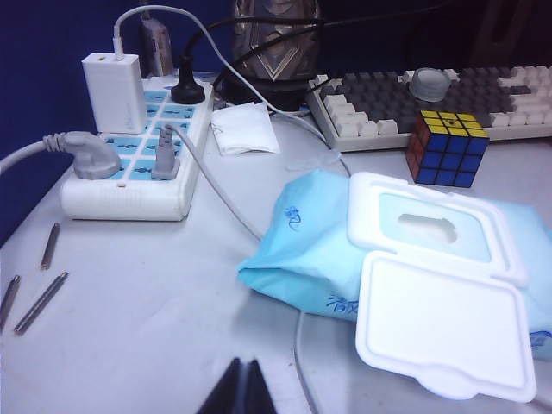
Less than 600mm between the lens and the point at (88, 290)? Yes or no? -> Yes.
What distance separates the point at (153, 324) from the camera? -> 253mm.
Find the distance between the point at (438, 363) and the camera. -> 184mm.
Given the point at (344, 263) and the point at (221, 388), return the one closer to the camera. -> The point at (221, 388).
